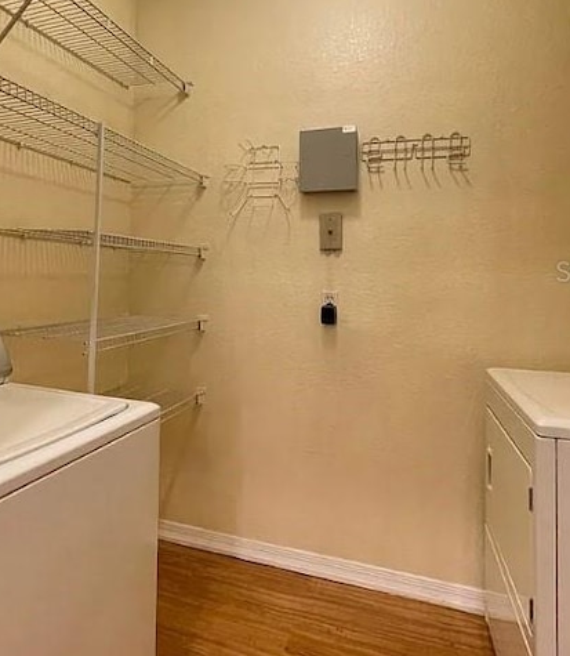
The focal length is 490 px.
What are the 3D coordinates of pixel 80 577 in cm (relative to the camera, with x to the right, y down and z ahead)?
(-37, 45, 92)

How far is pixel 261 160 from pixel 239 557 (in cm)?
169

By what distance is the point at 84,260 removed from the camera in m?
1.94

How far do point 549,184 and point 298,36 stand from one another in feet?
3.71

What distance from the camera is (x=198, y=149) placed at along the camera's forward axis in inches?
83.5

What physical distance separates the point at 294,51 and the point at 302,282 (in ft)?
3.17

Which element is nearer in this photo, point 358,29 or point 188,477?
point 358,29

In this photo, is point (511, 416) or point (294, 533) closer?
point (511, 416)

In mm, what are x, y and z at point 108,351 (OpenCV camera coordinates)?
(-781, 96, 2130)

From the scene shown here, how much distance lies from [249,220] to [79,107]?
2.71ft

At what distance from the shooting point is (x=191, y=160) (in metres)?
2.13

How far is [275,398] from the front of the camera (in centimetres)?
213

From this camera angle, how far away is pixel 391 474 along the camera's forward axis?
2.05 meters

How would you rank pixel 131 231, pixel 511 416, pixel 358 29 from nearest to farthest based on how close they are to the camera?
pixel 511 416, pixel 358 29, pixel 131 231

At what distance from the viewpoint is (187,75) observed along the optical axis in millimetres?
2095

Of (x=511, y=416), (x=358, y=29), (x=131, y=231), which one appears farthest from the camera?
(x=131, y=231)

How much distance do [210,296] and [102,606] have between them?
1.36 metres

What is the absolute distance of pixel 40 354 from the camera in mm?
1728

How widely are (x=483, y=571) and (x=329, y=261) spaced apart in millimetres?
1248

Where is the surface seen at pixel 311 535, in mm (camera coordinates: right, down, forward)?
(93, 824, 2142)

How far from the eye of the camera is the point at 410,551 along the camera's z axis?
205 cm

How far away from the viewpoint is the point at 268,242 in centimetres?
207
